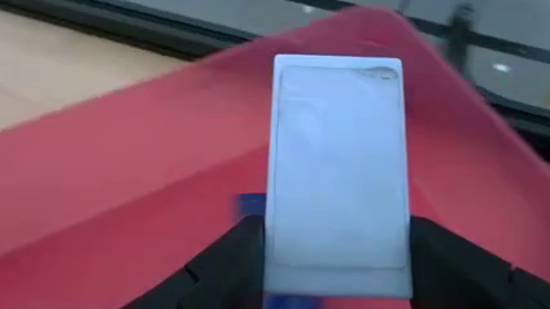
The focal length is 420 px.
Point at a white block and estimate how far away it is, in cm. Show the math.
Location: (337, 177)
Edge pixels: (338, 297), (342, 56)
Apparent size = √((342 - 338)² + (297 - 56)²) = 241 px
True size ≈ 6.0 cm
Depth = focal length × true size / apparent size = 420 × 6.0 / 241 = 10.5 cm
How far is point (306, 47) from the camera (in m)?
0.200
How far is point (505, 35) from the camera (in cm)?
148.6
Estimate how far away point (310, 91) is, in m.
0.108
